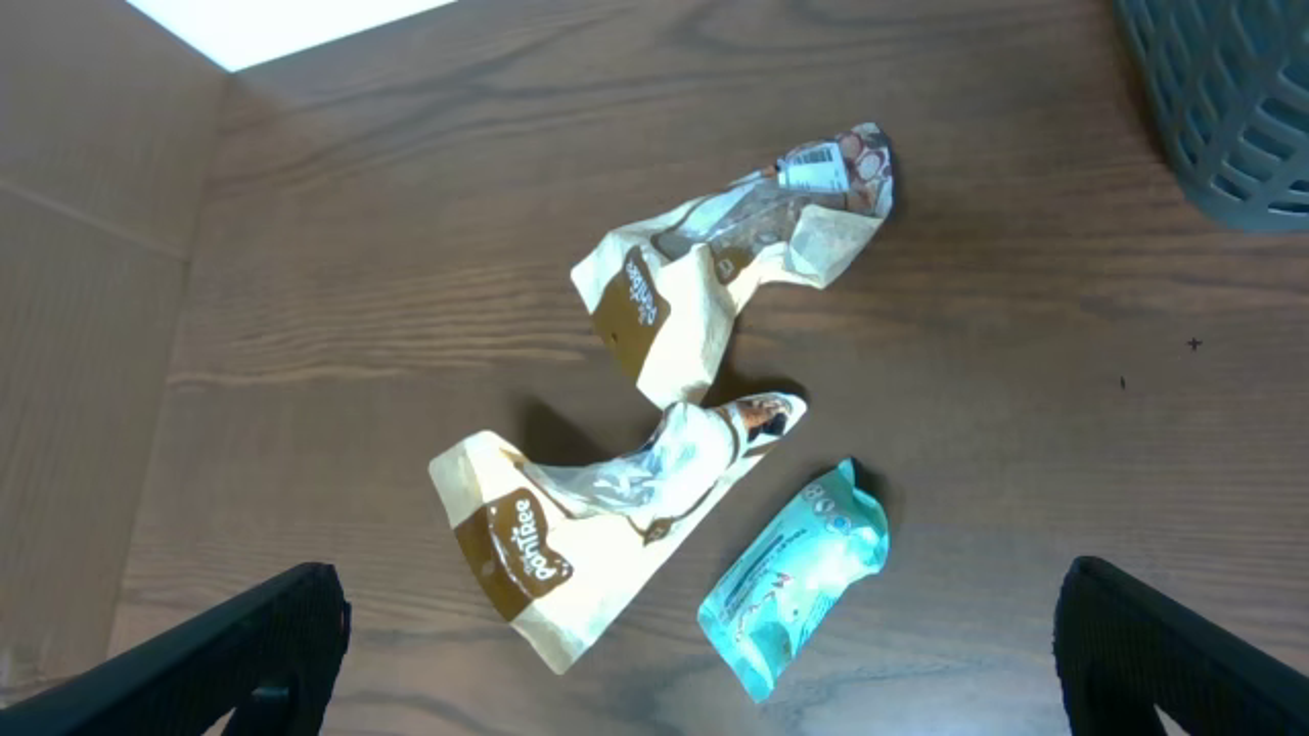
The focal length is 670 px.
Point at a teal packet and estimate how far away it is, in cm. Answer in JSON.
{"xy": [821, 548], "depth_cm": 33.0}
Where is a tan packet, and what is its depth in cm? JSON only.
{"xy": [669, 277], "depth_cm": 38.8}
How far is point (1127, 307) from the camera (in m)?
0.351
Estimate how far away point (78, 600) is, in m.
0.556
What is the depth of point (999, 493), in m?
0.353
